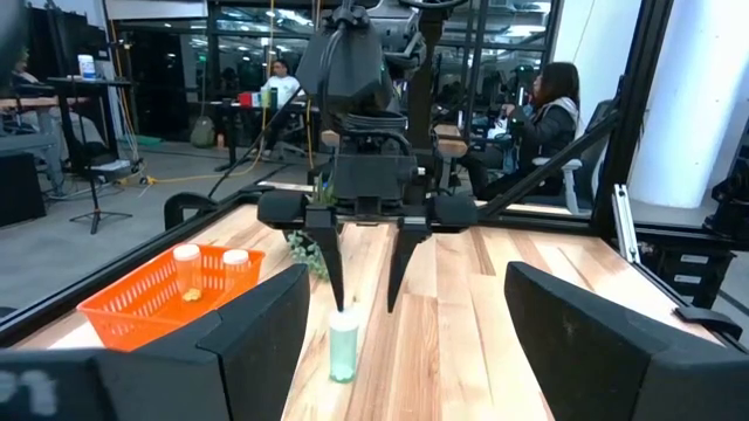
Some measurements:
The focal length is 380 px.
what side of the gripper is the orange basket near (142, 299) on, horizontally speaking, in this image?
Left
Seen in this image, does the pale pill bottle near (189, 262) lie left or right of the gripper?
Left
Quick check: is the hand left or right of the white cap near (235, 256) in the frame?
Right
